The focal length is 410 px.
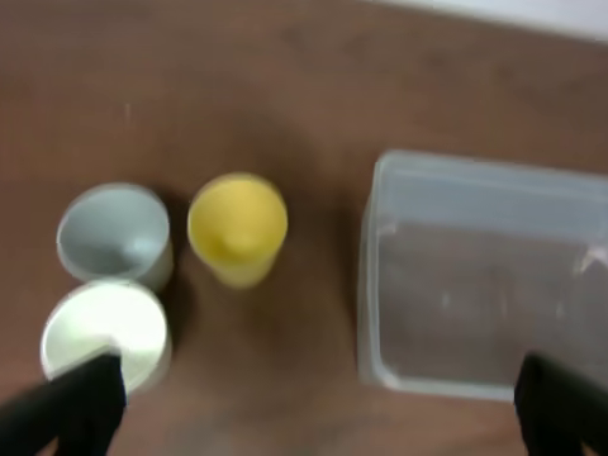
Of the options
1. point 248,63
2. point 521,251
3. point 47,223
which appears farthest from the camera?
point 248,63

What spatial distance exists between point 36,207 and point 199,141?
168 millimetres

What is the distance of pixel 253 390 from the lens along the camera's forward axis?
0.35 meters

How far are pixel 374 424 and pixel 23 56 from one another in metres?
0.53

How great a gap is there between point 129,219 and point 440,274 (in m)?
0.29

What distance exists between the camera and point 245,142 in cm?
44.8

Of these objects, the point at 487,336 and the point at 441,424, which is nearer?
the point at 441,424

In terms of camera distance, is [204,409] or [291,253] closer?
[204,409]

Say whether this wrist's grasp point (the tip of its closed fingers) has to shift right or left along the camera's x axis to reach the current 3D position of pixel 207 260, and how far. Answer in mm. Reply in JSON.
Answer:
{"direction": "left", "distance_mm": 72}

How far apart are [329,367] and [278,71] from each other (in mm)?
341

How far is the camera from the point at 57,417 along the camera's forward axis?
7.6 cm

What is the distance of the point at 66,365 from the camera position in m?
0.27

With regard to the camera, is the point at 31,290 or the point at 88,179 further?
the point at 88,179

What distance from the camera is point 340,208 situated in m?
0.43

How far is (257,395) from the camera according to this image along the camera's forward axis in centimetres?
34.5

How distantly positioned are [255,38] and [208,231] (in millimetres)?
293

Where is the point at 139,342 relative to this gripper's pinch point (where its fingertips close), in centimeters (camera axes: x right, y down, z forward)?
(-11.2, 4.3, 18.4)

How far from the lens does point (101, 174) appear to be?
0.42 meters

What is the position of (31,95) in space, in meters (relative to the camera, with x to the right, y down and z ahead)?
(-0.294, -0.143, 0.447)

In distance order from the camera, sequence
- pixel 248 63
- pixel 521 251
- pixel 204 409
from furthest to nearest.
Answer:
pixel 248 63 > pixel 521 251 > pixel 204 409

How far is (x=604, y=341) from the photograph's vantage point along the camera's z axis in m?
0.39

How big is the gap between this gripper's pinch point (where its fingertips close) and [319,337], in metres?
0.28

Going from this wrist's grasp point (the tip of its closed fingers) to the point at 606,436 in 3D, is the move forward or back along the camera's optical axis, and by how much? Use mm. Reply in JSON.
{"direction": "back", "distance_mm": 34}

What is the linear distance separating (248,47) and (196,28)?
70 mm

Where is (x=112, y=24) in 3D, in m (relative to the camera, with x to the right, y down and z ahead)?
(-0.232, -0.246, 0.500)

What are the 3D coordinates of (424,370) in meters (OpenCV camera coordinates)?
(0.108, 0.128, 0.365)

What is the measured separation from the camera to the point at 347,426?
0.34 m
